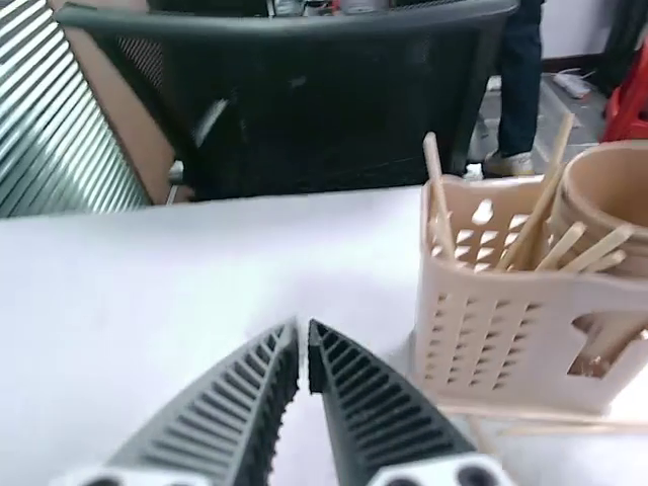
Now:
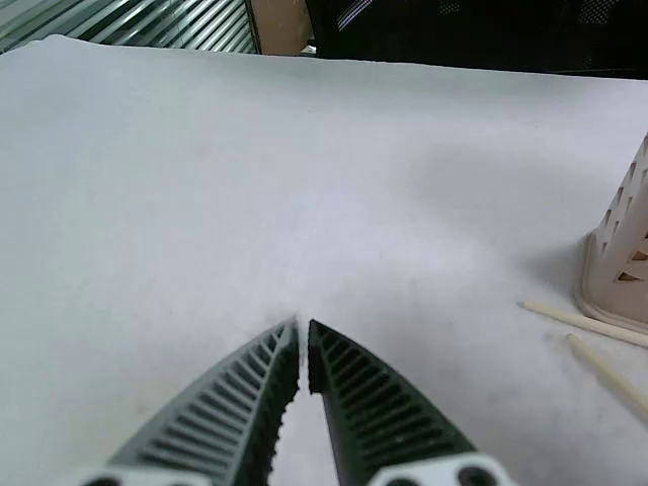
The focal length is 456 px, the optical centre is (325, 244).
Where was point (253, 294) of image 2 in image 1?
hidden
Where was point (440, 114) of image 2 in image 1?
[299, 244]
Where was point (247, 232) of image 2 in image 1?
[160, 388]
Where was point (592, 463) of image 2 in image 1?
out of view
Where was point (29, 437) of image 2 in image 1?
out of view
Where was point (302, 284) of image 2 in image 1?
hidden
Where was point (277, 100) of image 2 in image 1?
[165, 252]
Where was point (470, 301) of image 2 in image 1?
hidden
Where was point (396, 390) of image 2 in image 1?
on the gripper
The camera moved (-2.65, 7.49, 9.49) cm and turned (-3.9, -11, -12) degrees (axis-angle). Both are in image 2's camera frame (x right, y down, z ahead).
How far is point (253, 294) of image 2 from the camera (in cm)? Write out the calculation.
Match in image 1: hidden, so can't triangulate
Depth: about 26.3 cm
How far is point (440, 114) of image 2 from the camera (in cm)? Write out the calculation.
Match in image 1: (299, 244)
Lens distortion: small
Corrected for the turn = (299, 244) rotated by (3.9, 11, 12) degrees = (390, 217)
Parallax in y = 217 - 114 = 103 px
Pixels from centre = 217 - 244 = -27 px
Depth = (focal length * move down - pixels from centre * move ahead) / parallax = (456 * 7.49 - (-27) * 9.49) / 103 = (3415.44 - (-256.23)) / 103 = 3671.67 / 103 = 35.6 cm
